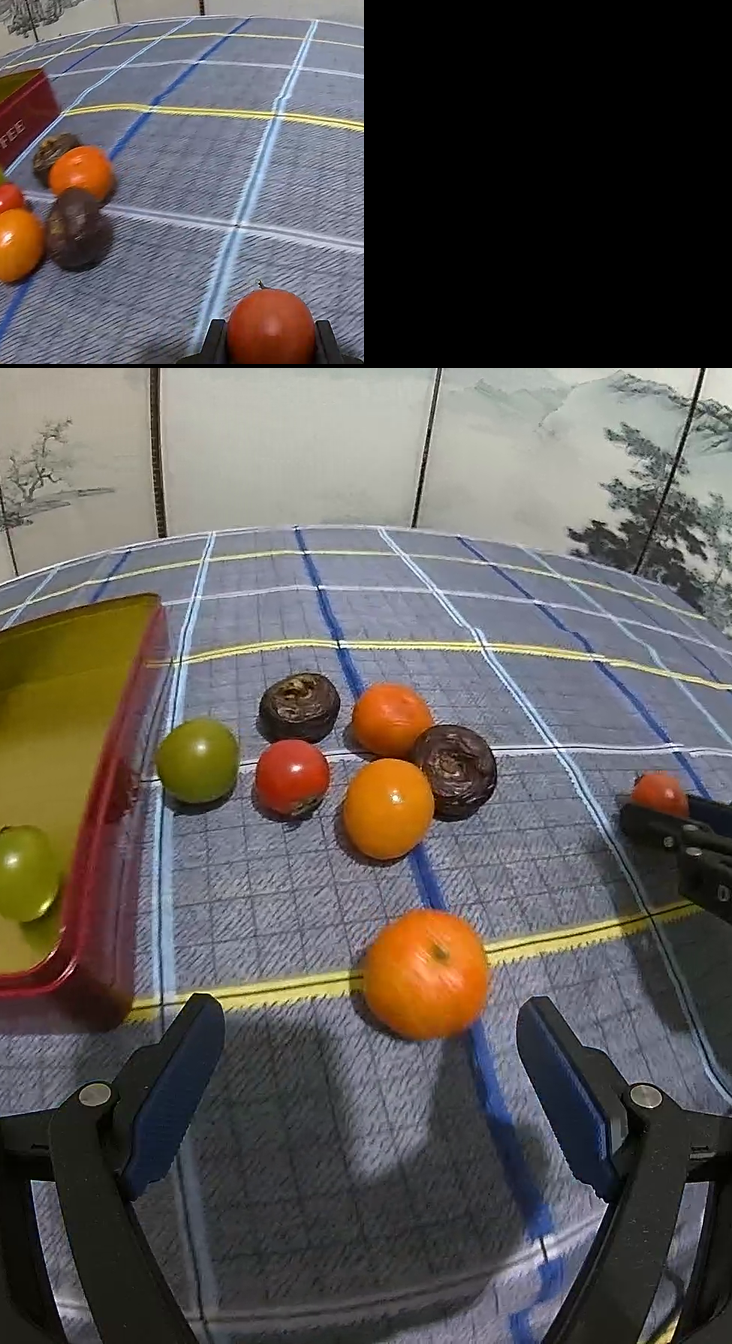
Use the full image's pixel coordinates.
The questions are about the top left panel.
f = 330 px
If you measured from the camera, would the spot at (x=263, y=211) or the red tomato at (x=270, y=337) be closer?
the red tomato at (x=270, y=337)

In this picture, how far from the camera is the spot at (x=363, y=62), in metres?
0.307 metres

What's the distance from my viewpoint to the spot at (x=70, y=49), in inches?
21.3 inches

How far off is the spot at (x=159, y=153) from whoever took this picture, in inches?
8.8 inches

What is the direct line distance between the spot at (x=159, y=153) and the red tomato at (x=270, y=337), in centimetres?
15.6 centimetres

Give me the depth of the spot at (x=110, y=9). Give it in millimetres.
1170 millimetres

